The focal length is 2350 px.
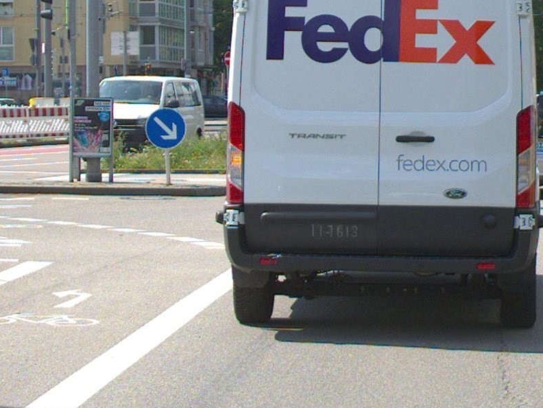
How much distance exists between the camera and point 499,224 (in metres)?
14.2

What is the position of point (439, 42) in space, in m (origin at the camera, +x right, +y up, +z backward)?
(1.01, 0.97, -14.20)

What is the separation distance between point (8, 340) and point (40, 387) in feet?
7.55

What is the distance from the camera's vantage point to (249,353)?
14.0m

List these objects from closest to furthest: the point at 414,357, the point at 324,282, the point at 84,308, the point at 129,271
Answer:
1. the point at 414,357
2. the point at 324,282
3. the point at 84,308
4. the point at 129,271

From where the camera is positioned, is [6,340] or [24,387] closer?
[24,387]

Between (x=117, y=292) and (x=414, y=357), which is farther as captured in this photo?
(x=117, y=292)

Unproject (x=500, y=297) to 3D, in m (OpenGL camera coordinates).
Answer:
(1.48, -0.60, -15.19)

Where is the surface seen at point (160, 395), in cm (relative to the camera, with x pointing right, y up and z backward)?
(-57, -97, -1207)

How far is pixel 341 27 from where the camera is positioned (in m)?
14.2

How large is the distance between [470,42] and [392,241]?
128cm

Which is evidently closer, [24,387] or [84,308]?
[24,387]

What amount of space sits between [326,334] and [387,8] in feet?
7.29

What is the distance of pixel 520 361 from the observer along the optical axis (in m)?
13.7

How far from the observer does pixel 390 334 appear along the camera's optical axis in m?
15.1

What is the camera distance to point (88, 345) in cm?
1425

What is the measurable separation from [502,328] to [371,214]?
1931mm

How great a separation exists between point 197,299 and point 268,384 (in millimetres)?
4915

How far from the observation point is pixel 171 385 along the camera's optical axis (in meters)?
12.4

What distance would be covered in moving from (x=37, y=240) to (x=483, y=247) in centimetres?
973

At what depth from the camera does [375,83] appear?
46.7 feet

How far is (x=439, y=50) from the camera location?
46.5ft

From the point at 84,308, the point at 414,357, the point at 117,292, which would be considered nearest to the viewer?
the point at 414,357
